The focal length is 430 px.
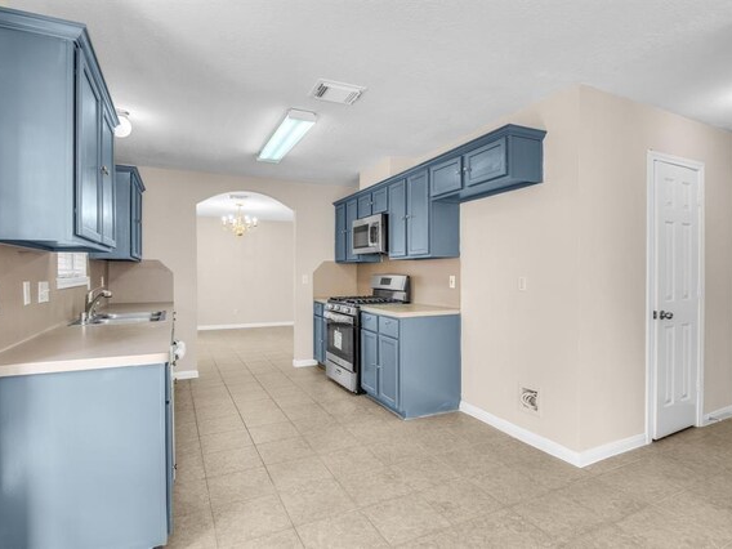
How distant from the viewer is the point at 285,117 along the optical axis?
132 inches

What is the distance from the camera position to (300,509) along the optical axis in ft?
7.43

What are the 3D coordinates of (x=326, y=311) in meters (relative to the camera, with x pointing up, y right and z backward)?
(-0.43, -0.46, -5.04)

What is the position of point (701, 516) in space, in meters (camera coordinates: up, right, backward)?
(-1.24, 1.72, -2.15)

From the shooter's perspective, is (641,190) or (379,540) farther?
(641,190)

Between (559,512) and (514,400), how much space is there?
41.6 inches

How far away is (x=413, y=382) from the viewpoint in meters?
3.63

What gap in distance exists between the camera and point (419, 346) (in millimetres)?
3674

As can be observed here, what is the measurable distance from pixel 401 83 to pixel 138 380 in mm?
2264

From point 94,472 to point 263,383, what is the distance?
3.09m

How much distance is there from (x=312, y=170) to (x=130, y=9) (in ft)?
10.5

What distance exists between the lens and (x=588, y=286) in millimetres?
2742

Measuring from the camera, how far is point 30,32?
1671mm

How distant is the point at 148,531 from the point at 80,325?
1.76 m

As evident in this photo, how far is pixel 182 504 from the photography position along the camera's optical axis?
2.33 metres

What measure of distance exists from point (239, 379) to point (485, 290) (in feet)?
10.1

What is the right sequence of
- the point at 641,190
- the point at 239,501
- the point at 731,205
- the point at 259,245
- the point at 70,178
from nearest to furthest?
the point at 70,178
the point at 239,501
the point at 641,190
the point at 731,205
the point at 259,245

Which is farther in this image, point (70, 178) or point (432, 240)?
point (432, 240)

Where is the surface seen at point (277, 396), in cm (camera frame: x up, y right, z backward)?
(-123, -89, -434)

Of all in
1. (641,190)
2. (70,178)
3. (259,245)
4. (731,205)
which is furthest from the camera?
(259,245)

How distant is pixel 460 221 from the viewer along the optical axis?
153 inches

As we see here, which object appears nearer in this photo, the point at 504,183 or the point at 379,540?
the point at 379,540

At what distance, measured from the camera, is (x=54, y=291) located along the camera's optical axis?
9.50 ft
